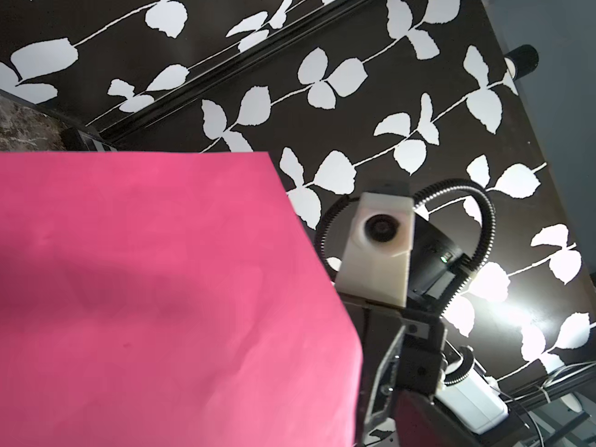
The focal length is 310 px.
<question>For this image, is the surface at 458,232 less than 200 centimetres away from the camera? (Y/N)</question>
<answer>Y</answer>
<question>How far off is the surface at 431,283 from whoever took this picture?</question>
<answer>Roughly 27 centimetres from the viewpoint.</answer>
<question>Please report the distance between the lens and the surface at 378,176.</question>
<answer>Depth: 82 centimetres.</answer>
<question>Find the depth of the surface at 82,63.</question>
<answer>Approximately 46 centimetres.</answer>
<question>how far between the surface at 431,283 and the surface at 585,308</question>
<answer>Around 91 centimetres, point to point.</answer>
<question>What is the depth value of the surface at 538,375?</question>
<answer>It's 91 centimetres away.</answer>
